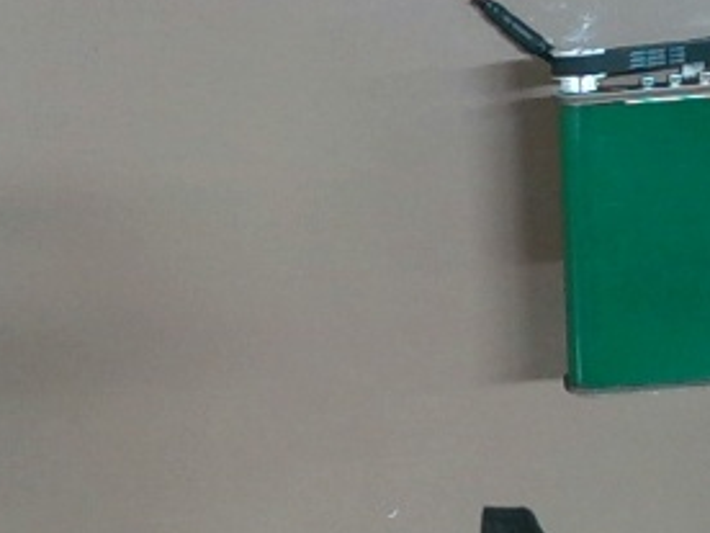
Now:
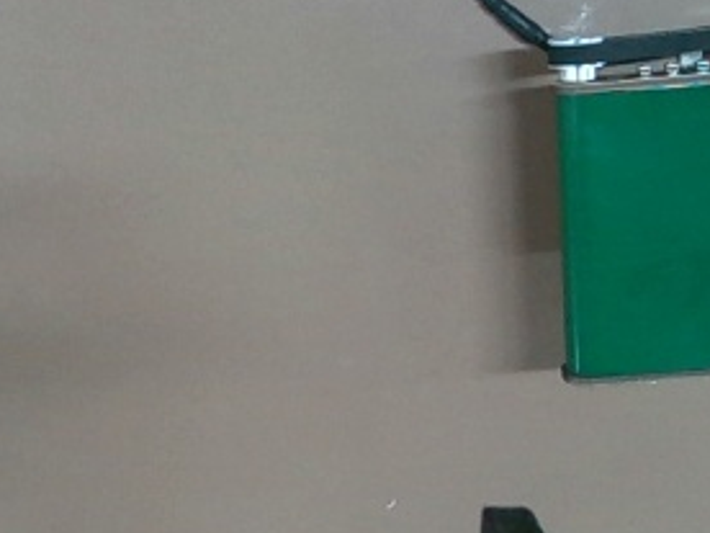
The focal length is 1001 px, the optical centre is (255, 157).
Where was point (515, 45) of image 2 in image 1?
[518, 55]
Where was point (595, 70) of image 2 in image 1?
[597, 81]
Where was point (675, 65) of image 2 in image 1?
[677, 76]
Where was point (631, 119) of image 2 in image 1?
[633, 130]
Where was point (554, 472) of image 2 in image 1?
[555, 481]
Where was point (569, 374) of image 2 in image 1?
[572, 384]
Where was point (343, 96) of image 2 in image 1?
[346, 106]
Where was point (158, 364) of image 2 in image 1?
[160, 372]
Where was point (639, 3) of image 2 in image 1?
[641, 14]
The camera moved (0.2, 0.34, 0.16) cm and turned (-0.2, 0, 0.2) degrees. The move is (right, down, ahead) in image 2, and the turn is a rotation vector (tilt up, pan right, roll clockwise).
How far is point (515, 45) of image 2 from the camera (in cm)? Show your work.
In image 1: (518, 55)
Lens distortion: small
With the camera's turn undone = (518, 55) rotated by (0.2, 0, -0.2) degrees = (518, 51)
Parallax in y = 51 - 45 = 6 px, too small to triangulate
Estimated depth ≈ 55.7 cm
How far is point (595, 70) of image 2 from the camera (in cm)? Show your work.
In image 1: (597, 81)
Lens distortion: small
With the camera's turn undone = (597, 81) rotated by (0.2, 0, -0.2) degrees = (597, 76)
Parallax in y = 76 - 70 = 6 px, too small to triangulate
Estimated depth ≈ 49.7 cm
